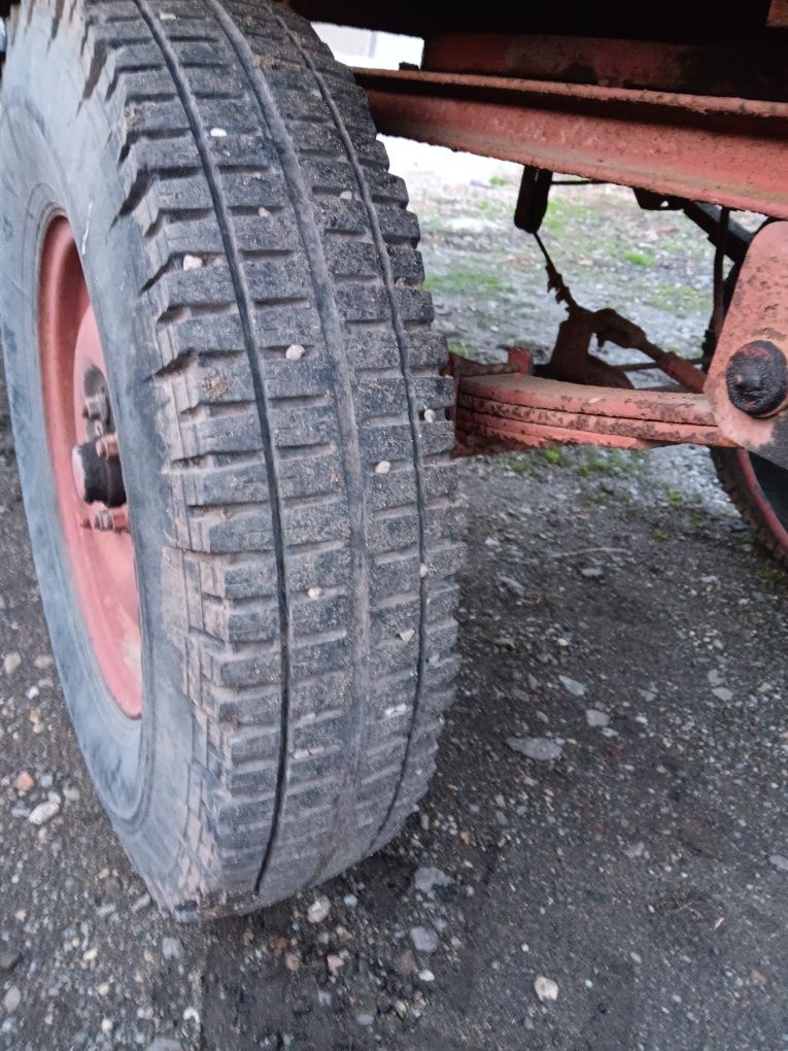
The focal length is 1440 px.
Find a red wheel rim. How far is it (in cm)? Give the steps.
Position in the image: (71, 431)
Endpoints: (50, 225), (130, 717)
Apparent span = sqrt((130 - 50)**2 + (717 - 225)**2) = 498 px
True span ~ 48.0 cm
Depth = focal length * true span / apparent span = 1440 * 48.0 / 498 = 138.8 cm
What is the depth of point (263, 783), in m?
1.08
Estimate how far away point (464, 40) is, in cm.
133.0
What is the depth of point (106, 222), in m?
1.07
